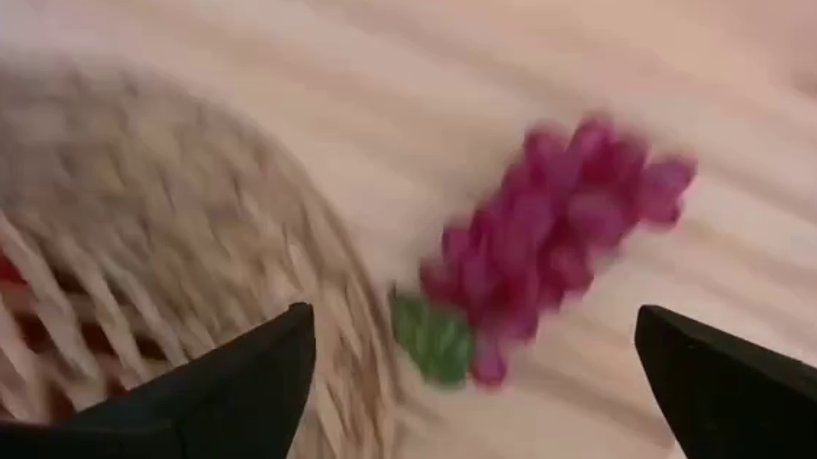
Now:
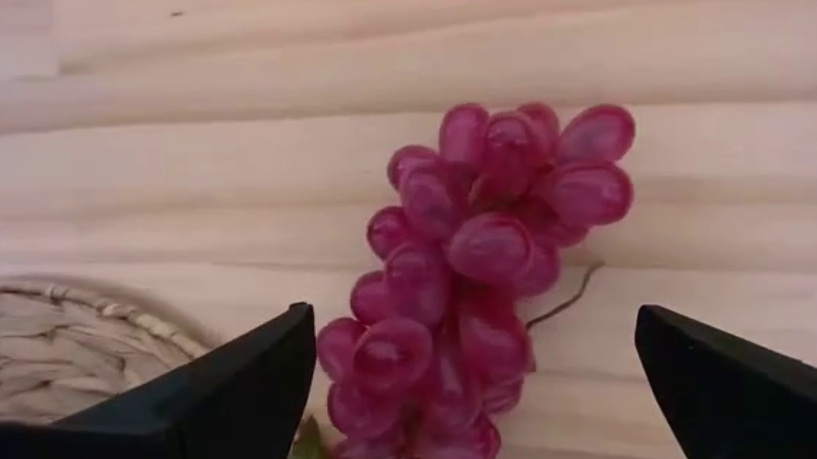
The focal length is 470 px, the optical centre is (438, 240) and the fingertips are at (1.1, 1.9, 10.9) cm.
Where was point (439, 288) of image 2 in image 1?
[546, 228]
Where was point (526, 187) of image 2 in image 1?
[624, 186]
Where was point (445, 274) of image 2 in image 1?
[552, 220]
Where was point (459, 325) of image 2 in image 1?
[550, 255]
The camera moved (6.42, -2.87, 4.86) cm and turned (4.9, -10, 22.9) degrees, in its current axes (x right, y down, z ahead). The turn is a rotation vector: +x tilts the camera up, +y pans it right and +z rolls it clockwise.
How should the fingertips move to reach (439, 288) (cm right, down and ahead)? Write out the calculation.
Match in image 1: (546, 228)
Lens distortion: small
Without the rotation = (546, 228) rotated by (-4.9, 10, -22.9) degrees = (628, 208)
Parallax in x = 628 - 439 = 189 px
Pixels from centre = 628 - 438 = 190 px
Depth = (focal length · move right - pixels from centre · move ahead) / parallax = (470 · 6.42 - 190 · 4.86) / 189 = (3017.4 - 923.4) / 189 = 2094 / 189 = 11.1 cm
Right of the camera = (x - centre x) · depth / focal length = (439 - 438) · 11.1 / 470 = 0.0 cm
Down from the camera = (y - centre y) · depth / focal length = (288 - 240) · 11.1 / 470 = 1.1 cm
From the fingertips = (right, down, depth) - fingertips = (0.0, 1.1, 11.1) - (1.1, 1.9, 10.9) = (-1.1, -0.8, 0.2) cm
Would the fingertips close on that exact spot? yes
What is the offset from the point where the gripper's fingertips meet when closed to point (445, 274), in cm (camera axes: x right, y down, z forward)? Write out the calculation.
Match in image 1: (552, 220)
Lens distortion: small
Without the rotation = (552, 220) rotated by (-4.9, 10, -22.9) degrees = (631, 197)
Parallax in x = 631 - 445 = 186 px
Pixels from centre = 631 - 438 = 193 px
Depth = (focal length · move right - pixels from centre · move ahead) / parallax = (470 · 6.42 - 193 · 4.86) / 186 = (3017.4 - 937.98) / 186 = 2079.42 / 186 = 11.2 cm
Right of the camera = (x - centre x) · depth / focal length = (445 - 438) · 11.2 / 470 = 0.2 cm
Down from the camera = (y - centre y) · depth / focal length = (274 - 240) · 11.2 / 470 = 0.8 cm
From the fingertips = (right, down, depth) - fingertips = (0.2, 0.8, 11.2) - (1.1, 1.9, 10.9) = (-0.9, -1.1, 0.3) cm
Would the fingertips close on that exact spot? maybe
